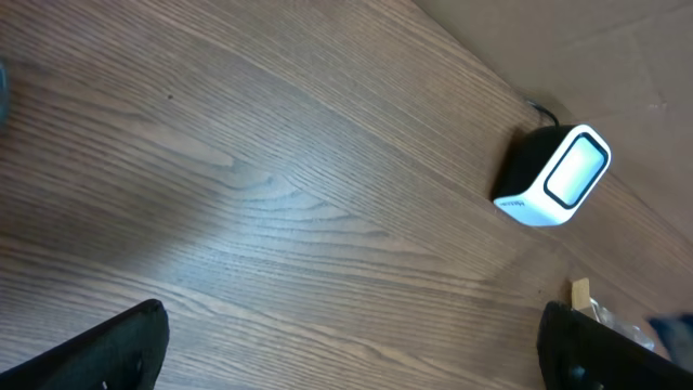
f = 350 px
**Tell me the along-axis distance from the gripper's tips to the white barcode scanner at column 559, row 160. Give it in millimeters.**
~319 millimeters.

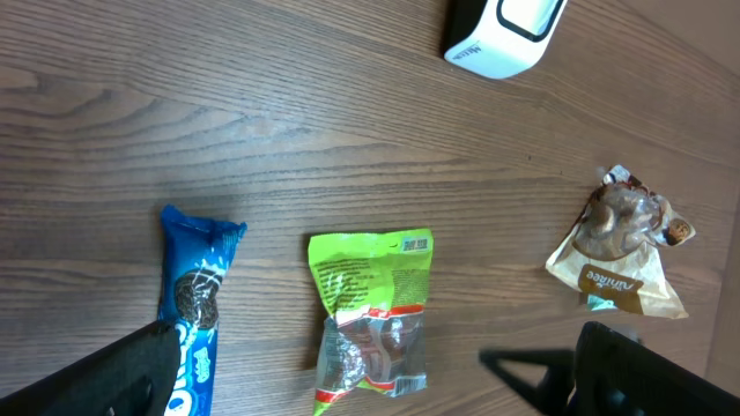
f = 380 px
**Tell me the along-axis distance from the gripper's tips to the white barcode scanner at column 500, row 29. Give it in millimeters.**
~307 millimeters.

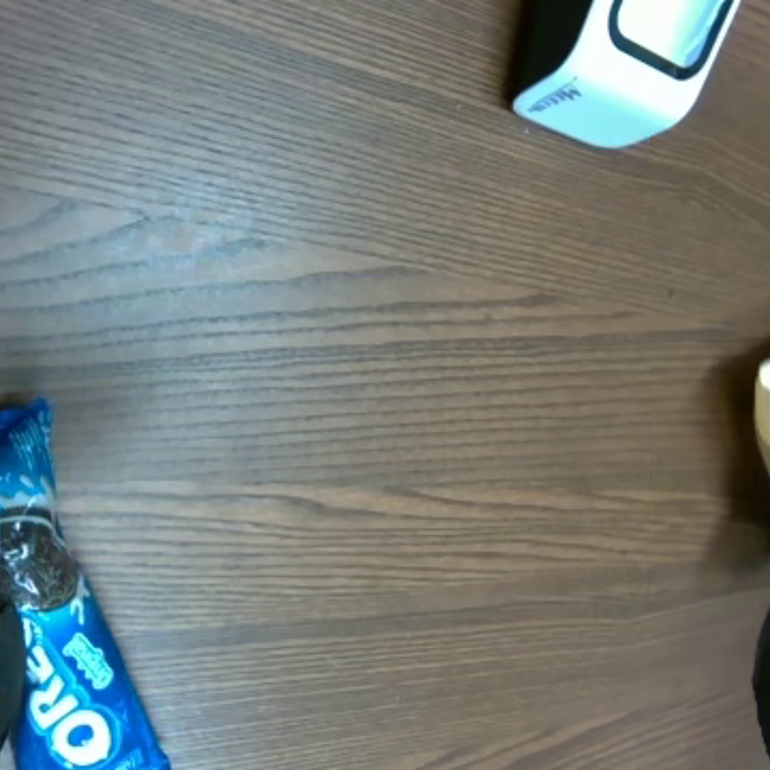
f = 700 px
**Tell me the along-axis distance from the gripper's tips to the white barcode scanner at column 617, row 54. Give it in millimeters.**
~308 millimeters.

